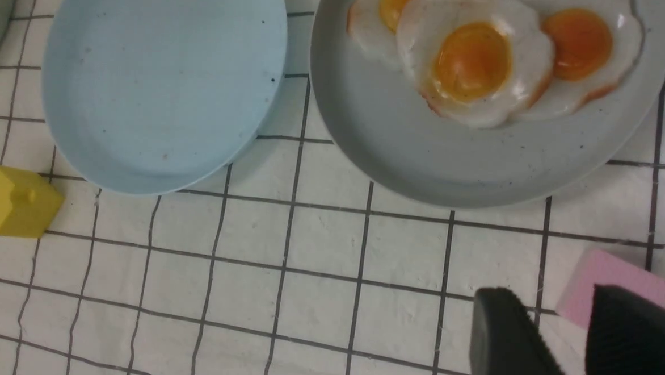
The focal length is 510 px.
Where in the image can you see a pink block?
(611, 278)

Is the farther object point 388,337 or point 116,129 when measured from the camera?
point 116,129

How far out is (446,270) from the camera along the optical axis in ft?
0.916

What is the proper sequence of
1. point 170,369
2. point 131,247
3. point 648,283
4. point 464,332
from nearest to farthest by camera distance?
point 648,283, point 464,332, point 170,369, point 131,247

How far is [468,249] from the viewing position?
0.277 metres

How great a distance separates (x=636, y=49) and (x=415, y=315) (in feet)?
0.584

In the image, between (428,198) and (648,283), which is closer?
(648,283)

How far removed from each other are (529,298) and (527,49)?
0.128 m

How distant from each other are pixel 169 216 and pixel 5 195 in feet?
0.355

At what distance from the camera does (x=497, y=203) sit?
264mm

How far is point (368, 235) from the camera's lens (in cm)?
29.7

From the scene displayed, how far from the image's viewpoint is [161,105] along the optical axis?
0.356 m

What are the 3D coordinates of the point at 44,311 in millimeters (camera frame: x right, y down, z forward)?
(-201, 86, 363)

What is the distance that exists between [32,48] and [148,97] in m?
0.121

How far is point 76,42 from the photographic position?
0.383m

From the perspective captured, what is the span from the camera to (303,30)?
1.083 ft

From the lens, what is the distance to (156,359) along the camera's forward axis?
32.9 cm

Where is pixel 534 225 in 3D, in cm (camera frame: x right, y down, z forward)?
(10.6, 2.0, 26.8)
